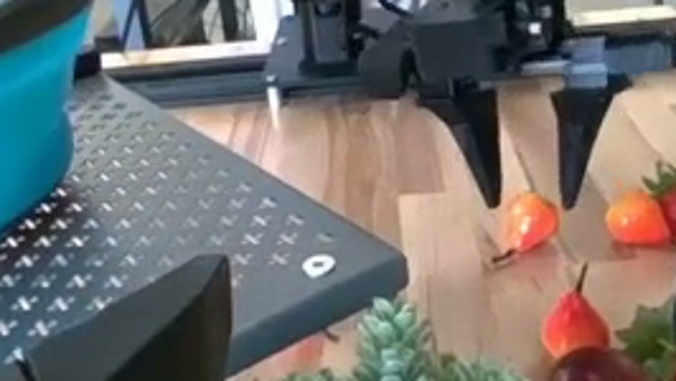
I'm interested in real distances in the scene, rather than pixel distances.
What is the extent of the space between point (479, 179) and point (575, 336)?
142 millimetres

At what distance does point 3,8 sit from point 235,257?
9.4 cm

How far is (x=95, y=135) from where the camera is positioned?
0.35 meters

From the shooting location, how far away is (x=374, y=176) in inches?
23.82

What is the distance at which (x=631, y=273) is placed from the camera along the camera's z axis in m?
0.46

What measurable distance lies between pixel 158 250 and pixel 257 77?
1.832 ft

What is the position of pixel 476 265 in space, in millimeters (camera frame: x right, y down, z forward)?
(83, 44, 485)

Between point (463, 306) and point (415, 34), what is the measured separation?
0.15 meters

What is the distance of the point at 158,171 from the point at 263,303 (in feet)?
0.34

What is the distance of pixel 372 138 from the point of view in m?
0.67

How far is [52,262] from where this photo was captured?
10.27 inches

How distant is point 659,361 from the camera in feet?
1.18

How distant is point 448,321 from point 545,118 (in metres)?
0.29

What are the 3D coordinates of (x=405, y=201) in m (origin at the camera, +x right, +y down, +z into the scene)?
(0.047, 0.008, 0.567)

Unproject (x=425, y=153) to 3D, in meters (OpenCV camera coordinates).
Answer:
(0.068, -0.029, 0.633)

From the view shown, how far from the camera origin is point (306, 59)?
765 millimetres

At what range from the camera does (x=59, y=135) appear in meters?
0.28

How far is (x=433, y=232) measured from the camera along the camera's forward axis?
527 millimetres
